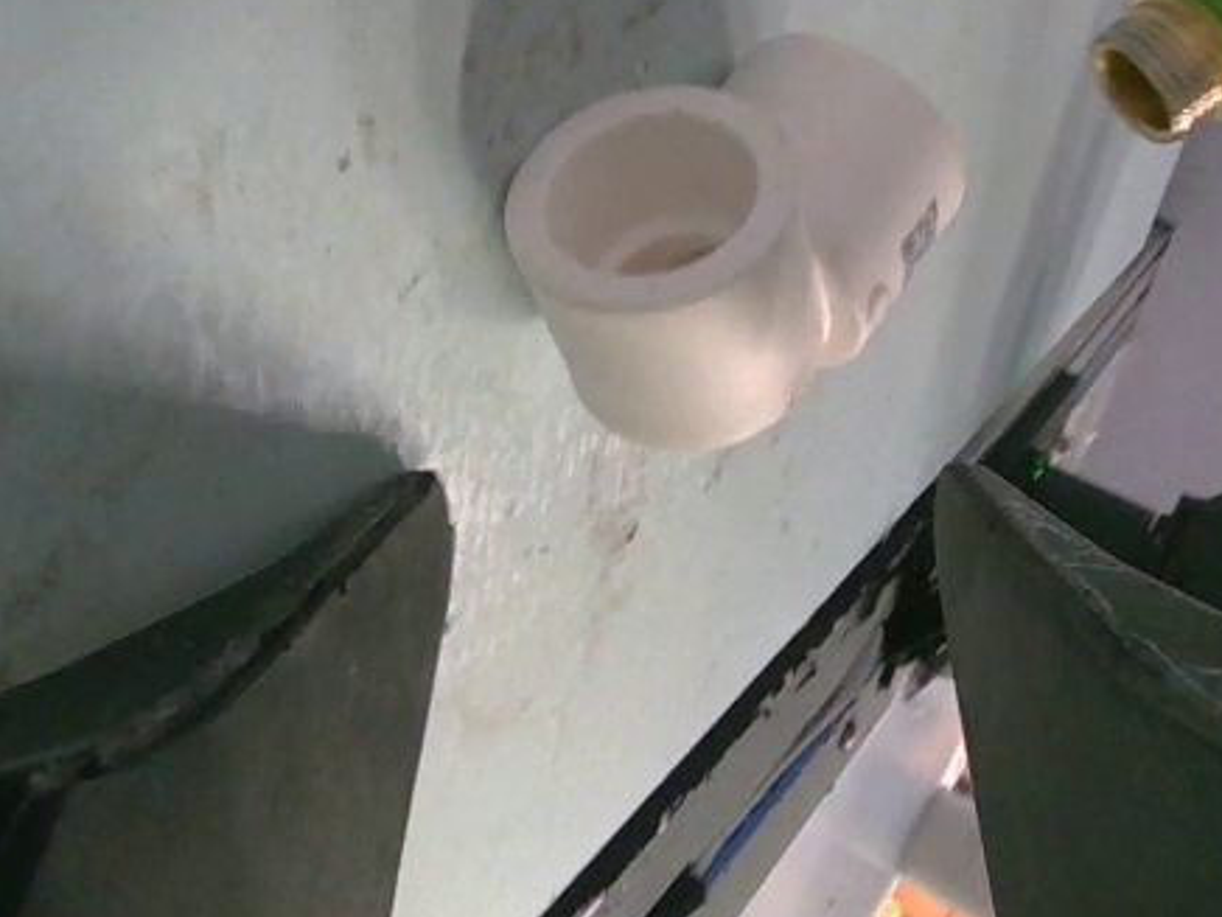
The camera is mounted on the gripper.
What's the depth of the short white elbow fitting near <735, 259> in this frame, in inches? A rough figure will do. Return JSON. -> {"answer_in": 5}
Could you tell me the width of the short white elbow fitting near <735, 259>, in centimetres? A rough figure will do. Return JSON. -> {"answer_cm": 4}
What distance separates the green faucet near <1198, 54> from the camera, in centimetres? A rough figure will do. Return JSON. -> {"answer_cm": 17}
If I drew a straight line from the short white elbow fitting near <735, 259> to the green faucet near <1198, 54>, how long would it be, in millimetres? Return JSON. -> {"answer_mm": 89}
